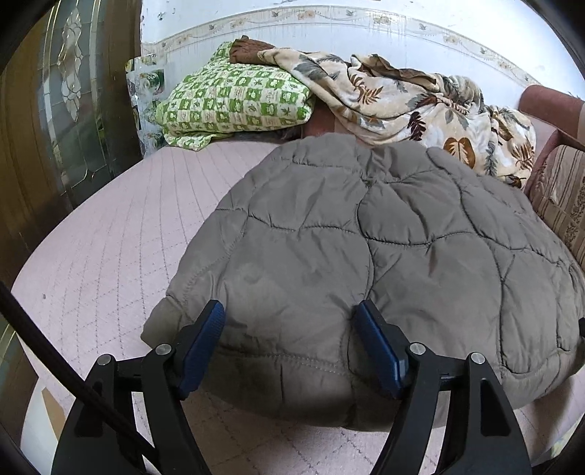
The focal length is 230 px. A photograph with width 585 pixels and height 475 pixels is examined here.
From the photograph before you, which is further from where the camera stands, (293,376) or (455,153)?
(455,153)

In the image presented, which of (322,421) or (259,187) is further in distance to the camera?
(259,187)

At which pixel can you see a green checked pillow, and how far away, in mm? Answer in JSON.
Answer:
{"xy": [234, 99], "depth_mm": 504}

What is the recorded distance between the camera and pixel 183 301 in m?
0.116

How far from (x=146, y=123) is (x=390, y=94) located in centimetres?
96.5

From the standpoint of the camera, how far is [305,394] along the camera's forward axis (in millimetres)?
85

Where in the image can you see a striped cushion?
(559, 197)

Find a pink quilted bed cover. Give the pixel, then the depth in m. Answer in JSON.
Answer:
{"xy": [109, 237], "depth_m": 0.282}

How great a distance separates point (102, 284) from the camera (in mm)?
205

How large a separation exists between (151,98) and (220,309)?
3.481 ft

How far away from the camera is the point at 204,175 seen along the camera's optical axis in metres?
0.450

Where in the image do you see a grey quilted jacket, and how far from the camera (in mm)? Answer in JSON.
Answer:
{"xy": [366, 237], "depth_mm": 144}

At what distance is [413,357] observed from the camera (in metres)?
0.064

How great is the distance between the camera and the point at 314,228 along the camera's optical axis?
15.5cm

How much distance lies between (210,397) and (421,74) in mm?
900

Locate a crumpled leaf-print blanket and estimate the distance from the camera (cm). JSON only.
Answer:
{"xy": [420, 99], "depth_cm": 47.6}

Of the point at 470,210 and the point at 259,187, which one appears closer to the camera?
the point at 470,210

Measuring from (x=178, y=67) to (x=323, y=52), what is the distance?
0.716 metres

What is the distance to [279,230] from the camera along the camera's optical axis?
6.16 inches

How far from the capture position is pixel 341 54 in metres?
0.633

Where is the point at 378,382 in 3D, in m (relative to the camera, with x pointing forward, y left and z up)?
(0.082, -0.039, -0.062)

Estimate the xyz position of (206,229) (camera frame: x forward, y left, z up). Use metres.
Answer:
(0.165, 0.065, 0.011)
